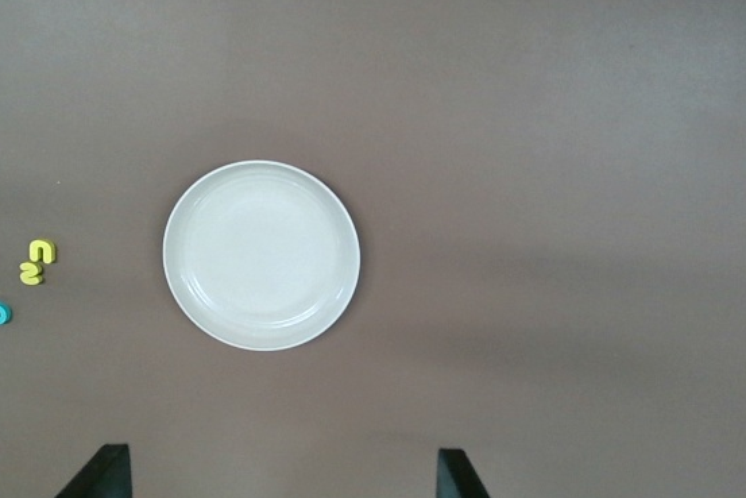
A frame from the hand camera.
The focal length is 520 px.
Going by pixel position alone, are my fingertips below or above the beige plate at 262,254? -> below
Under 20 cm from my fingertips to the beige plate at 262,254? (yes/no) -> no
